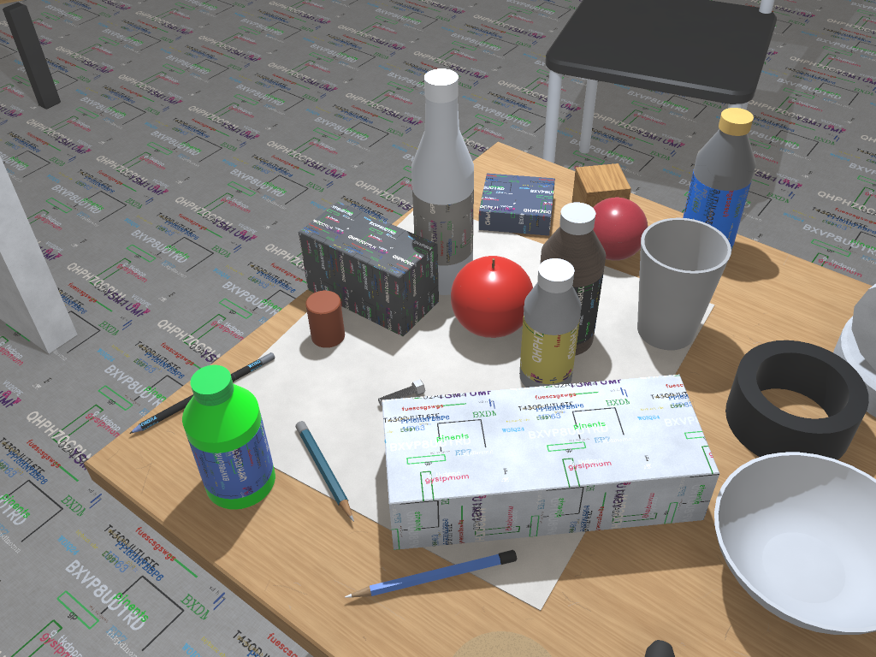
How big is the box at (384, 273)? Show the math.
Real span: about 15.4 cm
Opposite edges: (299, 231), (438, 299)
Span in the image = sqrt((438 - 299)^2 + (299 - 231)^2) = 155 px
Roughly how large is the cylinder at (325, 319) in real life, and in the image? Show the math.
Real span: about 5.5 cm
Opposite edges: (321, 291), (330, 346)
Span in the image = sqrt((330 - 321)^2 + (346 - 291)^2) = 56 px
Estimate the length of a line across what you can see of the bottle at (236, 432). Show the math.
Real span: about 5.7 cm
Opposite edges: (190, 448), (263, 424)
Span in the image = sqrt((263 - 190)^2 + (448 - 424)^2) = 77 px
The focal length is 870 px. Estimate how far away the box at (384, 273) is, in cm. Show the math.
Distance from the camera = focal length * real span / span in the image = 870 * 15.4 / 155 = 86.4 cm
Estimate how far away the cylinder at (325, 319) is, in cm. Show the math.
Distance from the camera = focal length * real span / span in the image = 870 * 5.5 / 56 = 85.4 cm
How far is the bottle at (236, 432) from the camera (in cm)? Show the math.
Distance from the camera = focal length * real span / span in the image = 870 * 5.7 / 77 = 64.4 cm
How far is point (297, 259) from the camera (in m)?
2.099
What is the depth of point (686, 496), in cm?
67.4
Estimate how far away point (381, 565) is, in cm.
67.9
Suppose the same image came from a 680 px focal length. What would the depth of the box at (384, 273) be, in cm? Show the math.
Distance from the camera = focal length * real span / span in the image = 680 * 15.4 / 155 = 67.6 cm
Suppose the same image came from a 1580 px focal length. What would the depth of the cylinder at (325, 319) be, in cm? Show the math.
Distance from the camera = focal length * real span / span in the image = 1580 * 5.5 / 56 = 155.2 cm
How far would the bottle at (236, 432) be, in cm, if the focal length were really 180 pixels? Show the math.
Distance from the camera = focal length * real span / span in the image = 180 * 5.7 / 77 = 13.3 cm
